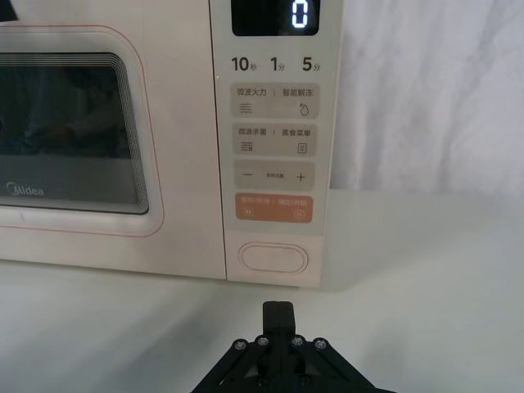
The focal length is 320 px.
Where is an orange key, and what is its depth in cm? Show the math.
Location: (273, 207)
Edge pixels: (235, 206), (313, 209)
Apparent size = √((313 - 235)² + (209 - 206)²) = 78 px
Actual size ≈ 5.9 cm
Depth = focal length · actual size / apparent size = 320 · 5.9 / 78 = 24.2 cm
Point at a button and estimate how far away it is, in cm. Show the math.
Location: (273, 258)
Edge pixels: (239, 255), (307, 259)
Apparent size = √((307 - 239)² + (259 - 255)²) = 68 px
Actual size ≈ 5.6 cm
Depth = focal length · actual size / apparent size = 320 · 5.6 / 68 = 26.4 cm
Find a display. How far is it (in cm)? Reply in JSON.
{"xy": [274, 15], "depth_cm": 18.9}
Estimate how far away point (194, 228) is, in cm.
26.2
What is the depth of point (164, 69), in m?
0.21
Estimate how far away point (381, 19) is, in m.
0.45
